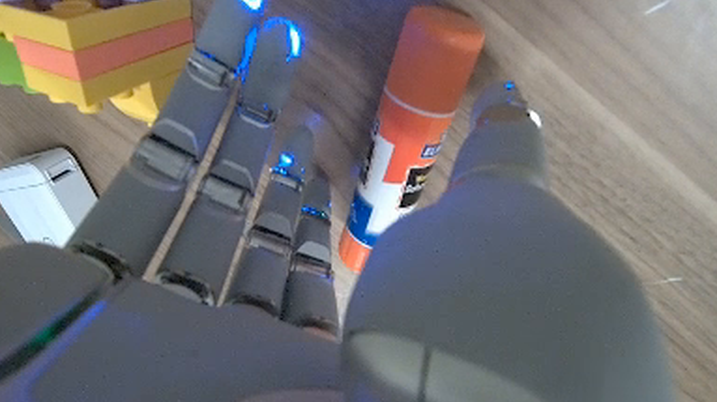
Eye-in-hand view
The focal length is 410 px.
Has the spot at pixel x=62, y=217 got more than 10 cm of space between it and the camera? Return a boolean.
True

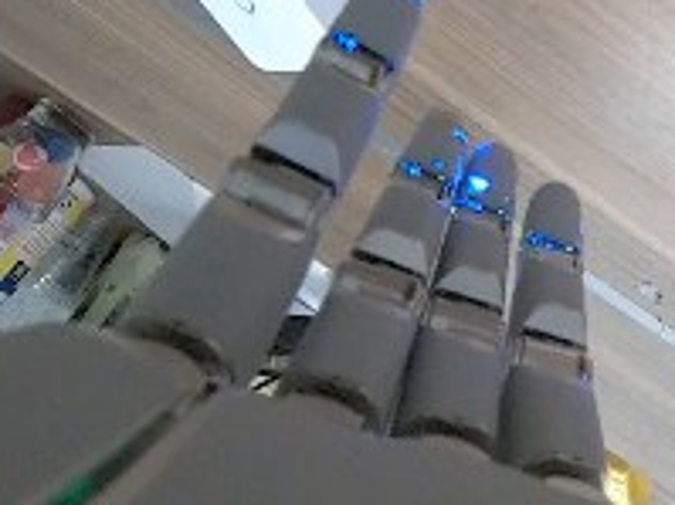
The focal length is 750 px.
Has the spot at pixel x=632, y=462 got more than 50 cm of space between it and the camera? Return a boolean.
True

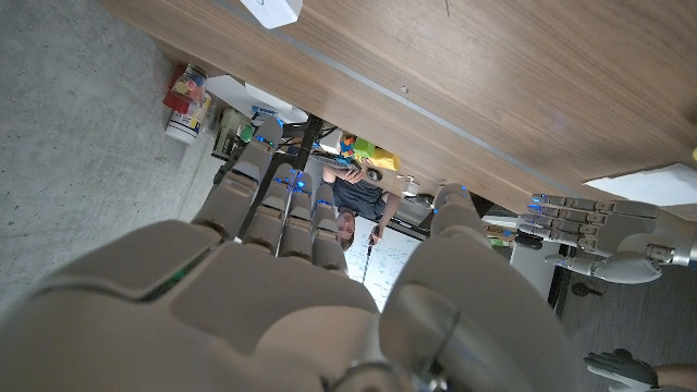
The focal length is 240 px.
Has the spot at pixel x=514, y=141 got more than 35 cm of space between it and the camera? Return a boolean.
True

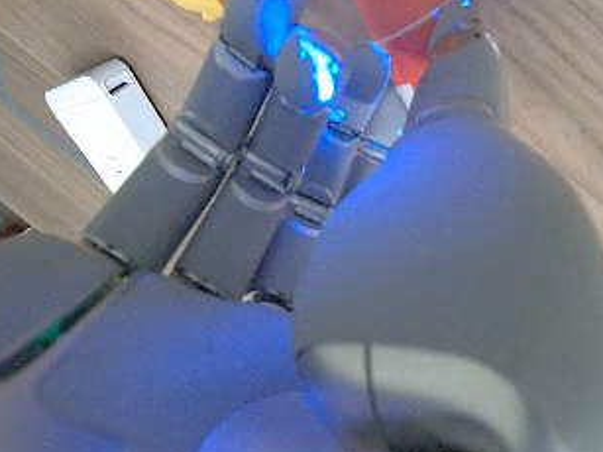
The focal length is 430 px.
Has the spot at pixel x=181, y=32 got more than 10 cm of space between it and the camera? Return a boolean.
True

